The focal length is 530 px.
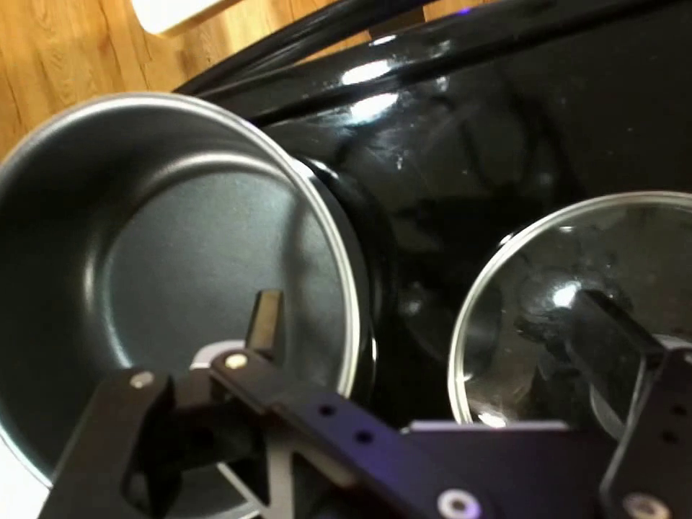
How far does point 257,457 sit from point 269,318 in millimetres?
40

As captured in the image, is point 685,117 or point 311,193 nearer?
point 311,193

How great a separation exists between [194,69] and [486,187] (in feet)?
3.675

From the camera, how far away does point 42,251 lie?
0.282 m

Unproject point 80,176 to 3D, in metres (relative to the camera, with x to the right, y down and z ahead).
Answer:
(-0.140, -0.044, 0.275)

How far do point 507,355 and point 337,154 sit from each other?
0.147 meters

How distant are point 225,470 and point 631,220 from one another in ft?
0.794

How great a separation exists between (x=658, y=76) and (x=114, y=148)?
278mm

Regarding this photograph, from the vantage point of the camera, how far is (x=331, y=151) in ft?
0.998

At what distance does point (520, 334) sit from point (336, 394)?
21.7 cm

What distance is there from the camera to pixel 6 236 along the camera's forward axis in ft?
0.845

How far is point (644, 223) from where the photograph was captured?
0.273 m

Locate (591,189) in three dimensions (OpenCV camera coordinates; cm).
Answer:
(12.8, -3.7, 28.0)

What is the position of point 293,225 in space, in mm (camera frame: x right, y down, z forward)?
(-30, -19, 299)

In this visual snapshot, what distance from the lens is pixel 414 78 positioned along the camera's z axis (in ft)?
0.958

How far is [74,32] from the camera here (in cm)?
130.2

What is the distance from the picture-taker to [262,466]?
0.103 meters

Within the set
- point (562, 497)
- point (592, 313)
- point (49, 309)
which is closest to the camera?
point (562, 497)

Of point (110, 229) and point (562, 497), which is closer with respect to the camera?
point (562, 497)

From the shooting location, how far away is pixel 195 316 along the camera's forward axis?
31.6 cm

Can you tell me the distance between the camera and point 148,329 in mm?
321

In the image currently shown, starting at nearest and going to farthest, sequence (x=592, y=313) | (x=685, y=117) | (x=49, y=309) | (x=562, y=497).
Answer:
1. (x=562, y=497)
2. (x=592, y=313)
3. (x=685, y=117)
4. (x=49, y=309)
